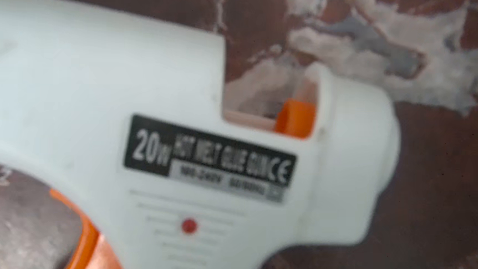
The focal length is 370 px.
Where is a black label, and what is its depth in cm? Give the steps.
Location: (174, 152)
Edge pixels: (128, 140), (290, 181)
Size in pixels = sqrt((290 - 128)^2 + (181 - 140)^2) = 167 px
Actual size ≈ 2.9 cm
Depth = focal length * actual size / size in pixels = 370 * 2.9 / 167 = 6.4 cm
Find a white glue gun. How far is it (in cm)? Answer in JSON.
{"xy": [70, 91], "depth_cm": 6.2}
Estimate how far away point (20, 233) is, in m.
0.092
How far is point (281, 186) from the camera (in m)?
0.066
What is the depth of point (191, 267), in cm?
6.8
